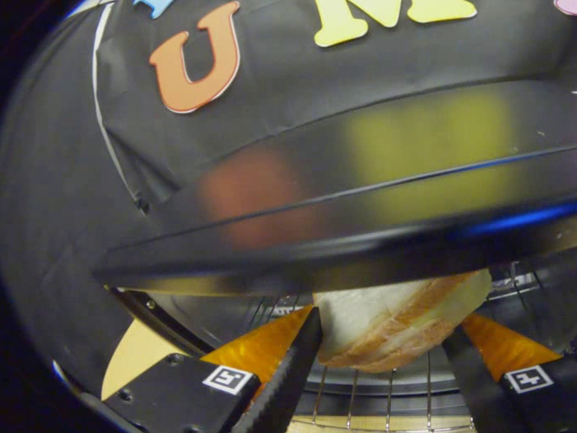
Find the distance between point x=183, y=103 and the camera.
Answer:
Roughly 59.2cm
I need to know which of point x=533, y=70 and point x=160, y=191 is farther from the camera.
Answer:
Point x=160, y=191
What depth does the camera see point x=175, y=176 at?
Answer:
Roughly 67.8cm
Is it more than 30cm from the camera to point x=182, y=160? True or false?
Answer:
True
